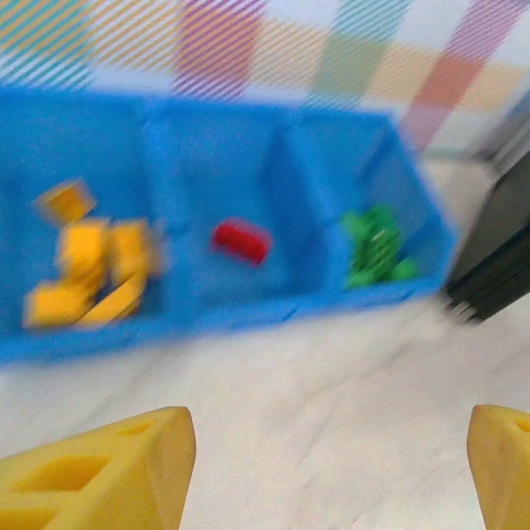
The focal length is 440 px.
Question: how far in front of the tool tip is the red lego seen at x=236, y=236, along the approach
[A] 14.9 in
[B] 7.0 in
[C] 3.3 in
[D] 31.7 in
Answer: A

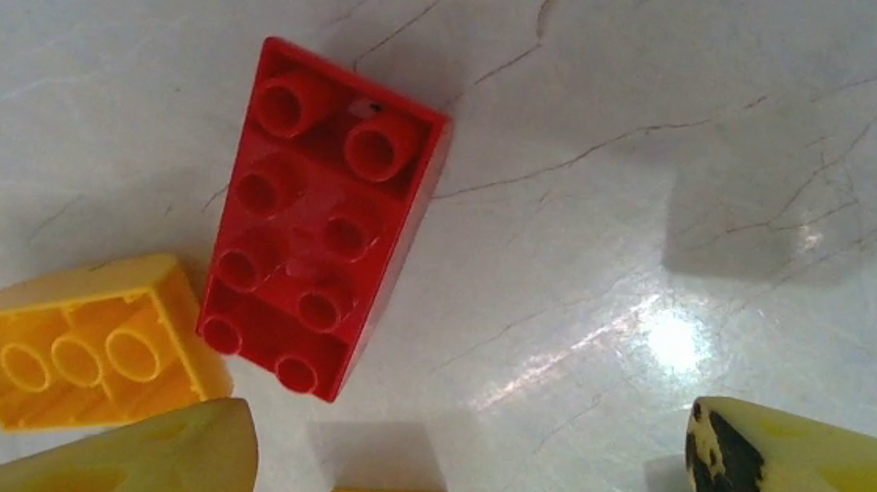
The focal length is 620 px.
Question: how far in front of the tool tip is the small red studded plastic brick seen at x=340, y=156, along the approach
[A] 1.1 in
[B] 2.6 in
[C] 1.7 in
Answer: A

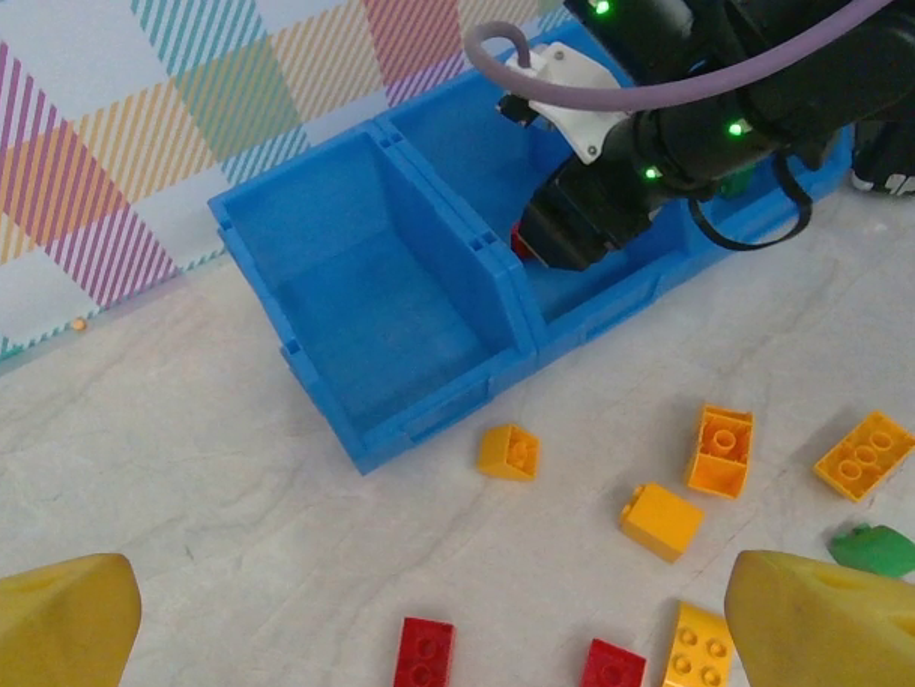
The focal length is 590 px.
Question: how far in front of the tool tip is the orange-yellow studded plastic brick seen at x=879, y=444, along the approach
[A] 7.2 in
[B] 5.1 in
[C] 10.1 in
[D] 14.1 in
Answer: C

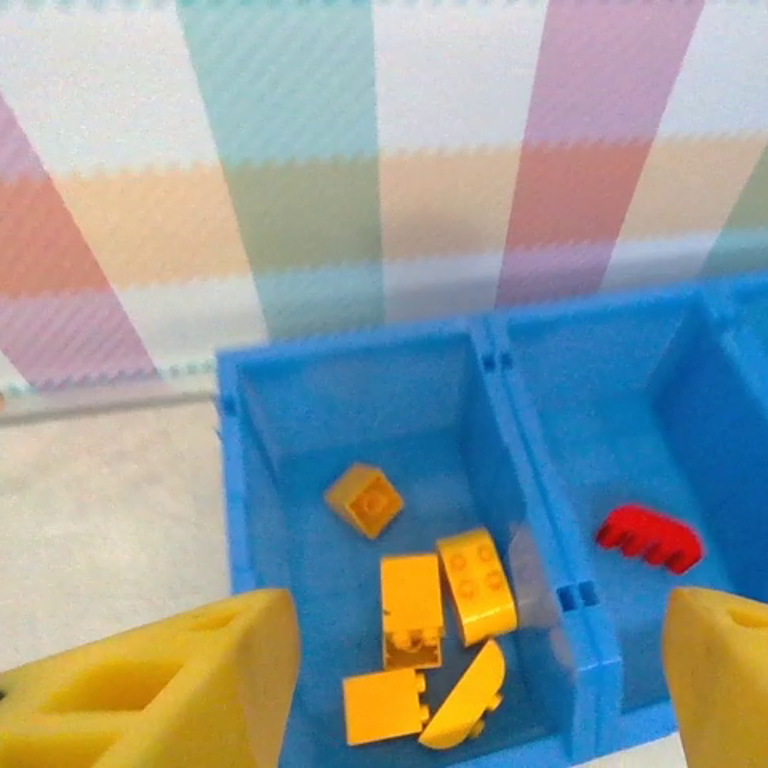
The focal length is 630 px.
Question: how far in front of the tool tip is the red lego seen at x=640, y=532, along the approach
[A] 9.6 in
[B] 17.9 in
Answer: A

